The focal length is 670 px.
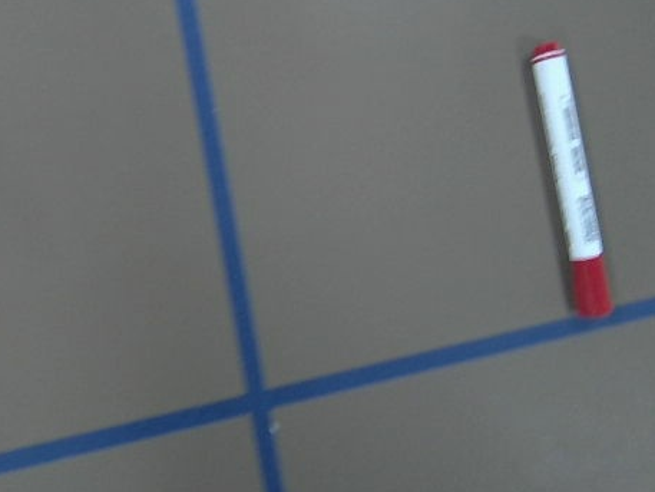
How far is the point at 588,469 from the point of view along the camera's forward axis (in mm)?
377

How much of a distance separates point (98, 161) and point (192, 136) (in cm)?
4.9

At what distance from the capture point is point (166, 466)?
34.1cm

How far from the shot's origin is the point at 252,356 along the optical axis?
0.346m

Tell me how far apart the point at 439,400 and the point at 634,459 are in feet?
0.376

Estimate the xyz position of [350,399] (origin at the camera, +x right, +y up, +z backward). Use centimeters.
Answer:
(1.2, -8.0, -35.5)

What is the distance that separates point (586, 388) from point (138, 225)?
0.837 feet

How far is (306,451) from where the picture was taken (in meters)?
0.353

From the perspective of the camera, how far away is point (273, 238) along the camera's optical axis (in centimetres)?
34.5

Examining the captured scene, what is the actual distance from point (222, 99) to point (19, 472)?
214mm

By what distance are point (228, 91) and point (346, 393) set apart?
169mm

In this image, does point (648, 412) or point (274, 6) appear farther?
point (648, 412)

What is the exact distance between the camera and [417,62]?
353 mm

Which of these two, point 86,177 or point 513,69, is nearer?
point 86,177

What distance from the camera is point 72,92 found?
1.066 ft

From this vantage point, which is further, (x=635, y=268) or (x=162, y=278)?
(x=635, y=268)

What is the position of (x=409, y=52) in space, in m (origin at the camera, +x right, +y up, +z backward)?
(0.043, 0.103, -0.352)

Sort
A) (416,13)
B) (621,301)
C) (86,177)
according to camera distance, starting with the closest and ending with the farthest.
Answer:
(86,177), (416,13), (621,301)

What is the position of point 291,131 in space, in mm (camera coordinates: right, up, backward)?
(-19, 60, -344)

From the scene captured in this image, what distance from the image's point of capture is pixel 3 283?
32.4 cm

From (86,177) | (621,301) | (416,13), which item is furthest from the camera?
(621,301)

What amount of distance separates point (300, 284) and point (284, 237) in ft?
0.085

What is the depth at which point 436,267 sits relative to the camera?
36.0 centimetres
